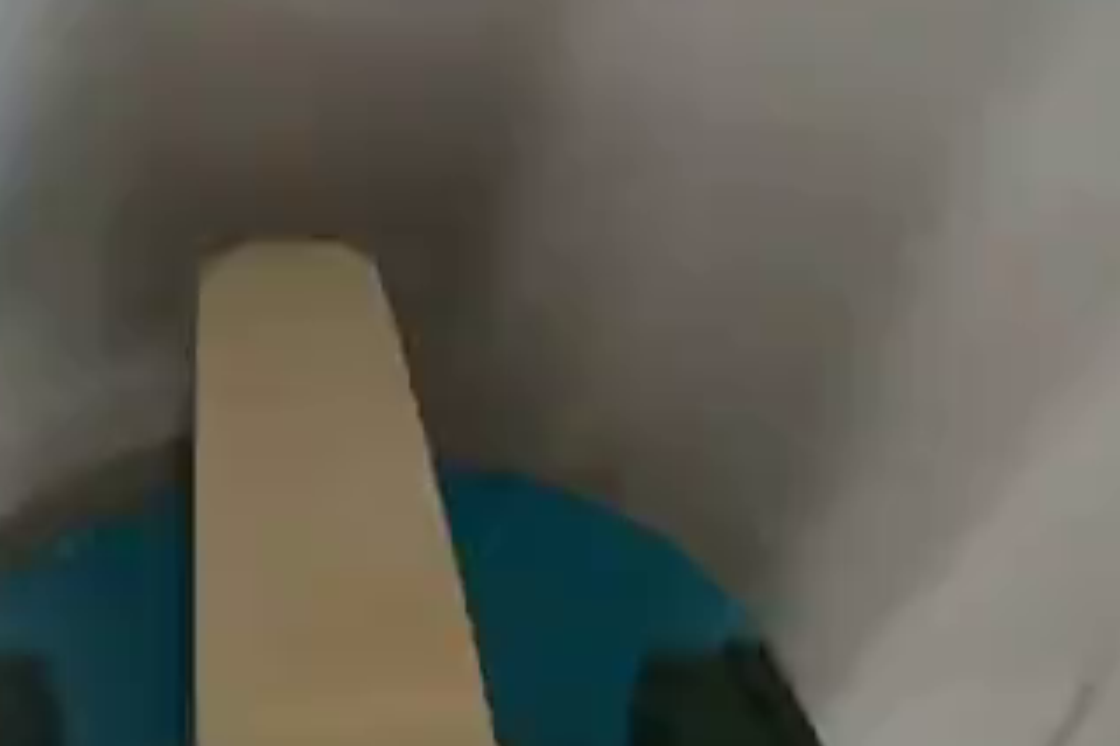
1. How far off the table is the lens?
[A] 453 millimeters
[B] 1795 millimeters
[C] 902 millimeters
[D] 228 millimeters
D
